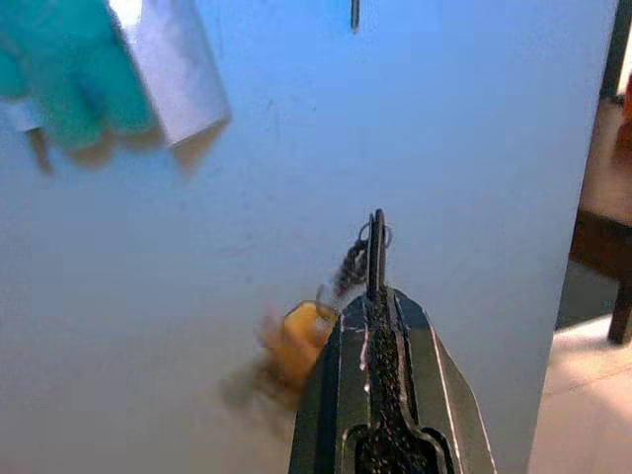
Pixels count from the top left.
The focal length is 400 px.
the spot at pixel <61, 30> camera depth ... 20 cm.
range the spot at pixel <190, 369> to the spot at pixel <84, 115> ... 21 cm.
the spot at pixel <314, 240> to the spot at pixel <31, 42> dist ... 21 cm.
farther from lens, the spot at pixel <84, 115> or the spot at pixel <314, 240> ... The spot at pixel <314, 240>.
